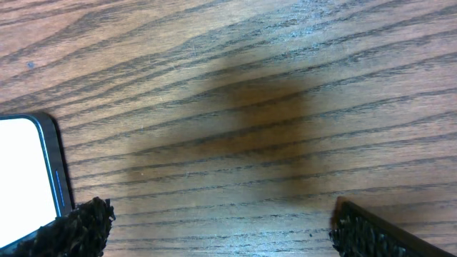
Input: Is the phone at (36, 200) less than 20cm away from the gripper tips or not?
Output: yes
